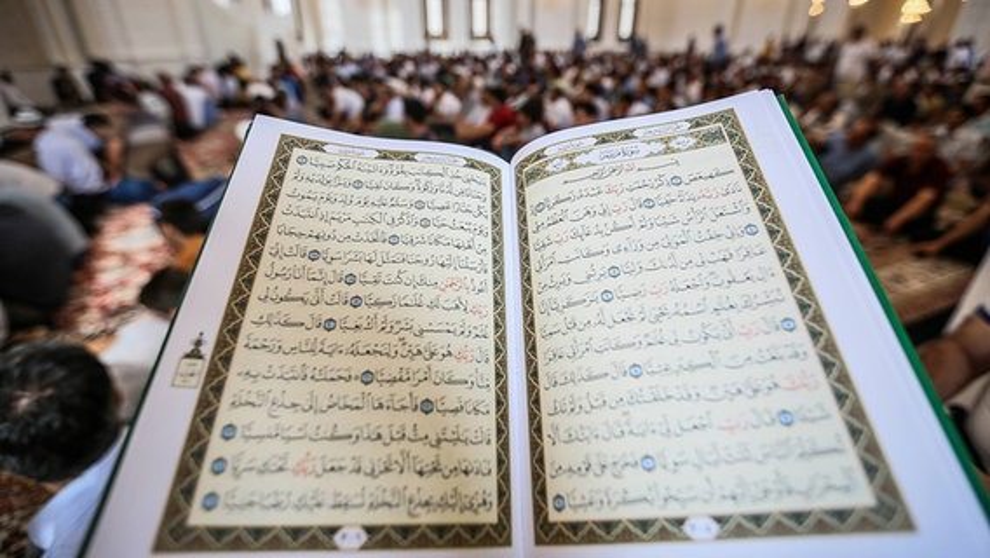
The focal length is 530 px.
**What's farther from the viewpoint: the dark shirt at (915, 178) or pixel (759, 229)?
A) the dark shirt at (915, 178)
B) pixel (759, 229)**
A)

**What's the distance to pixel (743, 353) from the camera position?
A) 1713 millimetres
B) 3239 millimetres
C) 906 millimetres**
C)

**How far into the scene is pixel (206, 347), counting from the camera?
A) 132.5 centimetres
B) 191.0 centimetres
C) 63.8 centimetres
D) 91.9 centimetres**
D)

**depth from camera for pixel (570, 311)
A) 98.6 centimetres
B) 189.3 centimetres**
A)

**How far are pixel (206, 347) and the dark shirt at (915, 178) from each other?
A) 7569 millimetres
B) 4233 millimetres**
B)

